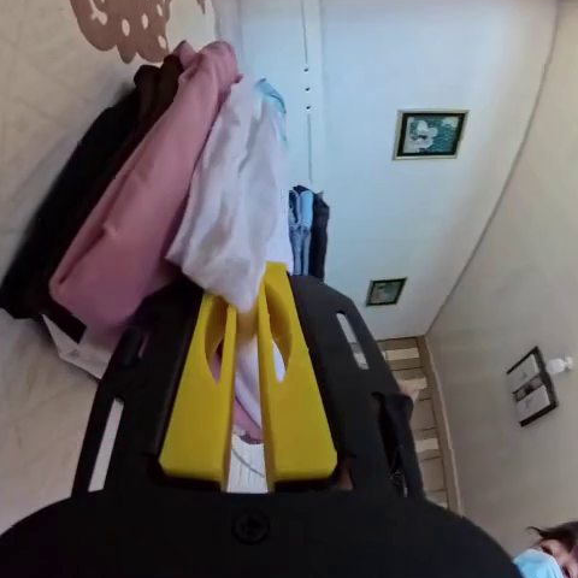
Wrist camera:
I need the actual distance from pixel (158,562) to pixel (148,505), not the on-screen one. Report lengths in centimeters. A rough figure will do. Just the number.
1
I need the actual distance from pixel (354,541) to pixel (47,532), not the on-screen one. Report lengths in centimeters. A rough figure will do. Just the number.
5
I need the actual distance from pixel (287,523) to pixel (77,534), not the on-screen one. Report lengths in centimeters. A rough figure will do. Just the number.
4
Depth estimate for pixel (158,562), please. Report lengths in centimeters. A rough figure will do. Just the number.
4
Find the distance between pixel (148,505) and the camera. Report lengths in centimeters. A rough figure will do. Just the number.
5
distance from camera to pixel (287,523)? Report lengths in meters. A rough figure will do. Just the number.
0.05
